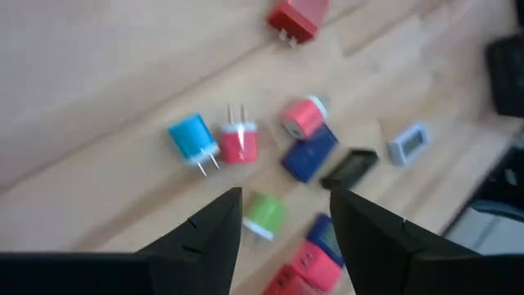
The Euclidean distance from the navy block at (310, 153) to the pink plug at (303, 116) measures 3.9 cm.
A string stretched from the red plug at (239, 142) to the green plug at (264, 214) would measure 6.8 cm.
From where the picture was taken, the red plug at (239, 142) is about 22.1 cm away.
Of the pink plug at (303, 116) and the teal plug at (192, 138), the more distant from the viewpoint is the pink plug.
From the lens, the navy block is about 26.7 cm away.
